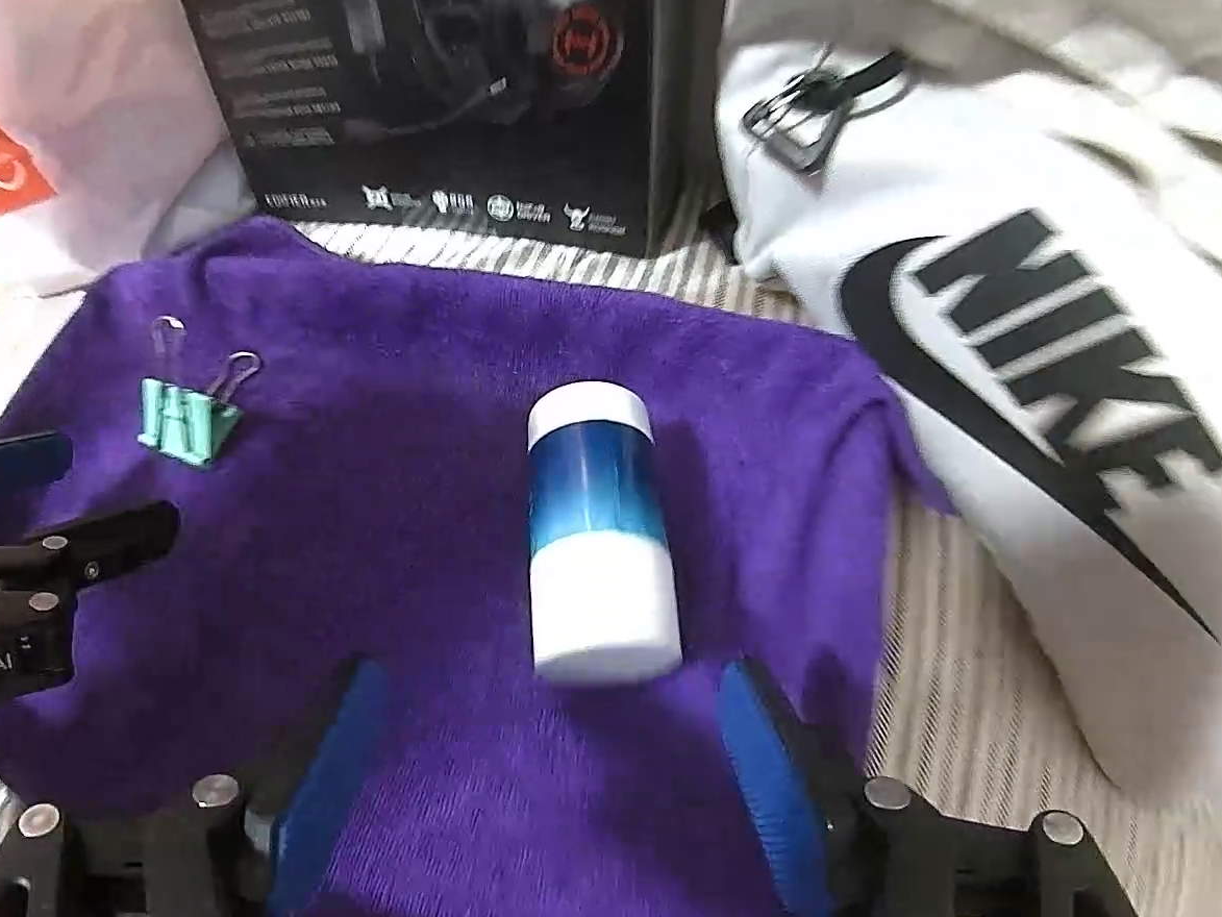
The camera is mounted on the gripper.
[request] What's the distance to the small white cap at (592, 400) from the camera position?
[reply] 17.2 cm
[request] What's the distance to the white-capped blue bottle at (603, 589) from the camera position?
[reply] 14.4 cm
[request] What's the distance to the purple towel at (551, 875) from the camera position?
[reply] 14.1 cm
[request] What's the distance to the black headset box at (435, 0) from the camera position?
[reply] 17.7 cm
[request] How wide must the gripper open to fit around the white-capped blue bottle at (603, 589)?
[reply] 3.4 cm
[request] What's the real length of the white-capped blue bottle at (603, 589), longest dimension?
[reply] 8.0 cm
